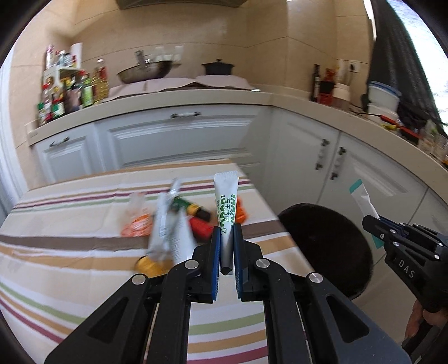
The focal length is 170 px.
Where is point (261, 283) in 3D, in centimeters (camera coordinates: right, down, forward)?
(1.6, 4.3, 6.8)

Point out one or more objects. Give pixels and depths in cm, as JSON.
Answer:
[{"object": "green tube", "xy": [226, 206], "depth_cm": 13.1}]

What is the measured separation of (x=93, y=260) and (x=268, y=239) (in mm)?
262

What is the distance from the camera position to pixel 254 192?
13.44 inches

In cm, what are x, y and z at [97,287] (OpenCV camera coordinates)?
(-16.6, 12.7, 14.5)

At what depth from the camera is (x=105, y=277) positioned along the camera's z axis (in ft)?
0.522

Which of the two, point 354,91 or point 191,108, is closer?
point 191,108

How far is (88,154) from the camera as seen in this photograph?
0.549 m

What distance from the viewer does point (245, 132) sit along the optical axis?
785mm

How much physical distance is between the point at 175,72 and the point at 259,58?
1.896ft

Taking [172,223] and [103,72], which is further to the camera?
[103,72]

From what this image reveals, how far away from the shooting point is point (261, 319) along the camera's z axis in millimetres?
141

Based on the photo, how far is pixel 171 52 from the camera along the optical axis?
0.798m

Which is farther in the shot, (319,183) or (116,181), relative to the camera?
(319,183)

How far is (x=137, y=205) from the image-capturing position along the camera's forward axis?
0.233 meters

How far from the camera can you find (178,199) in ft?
0.911

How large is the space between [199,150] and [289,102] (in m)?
0.444

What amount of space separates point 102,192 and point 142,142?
1.279 ft
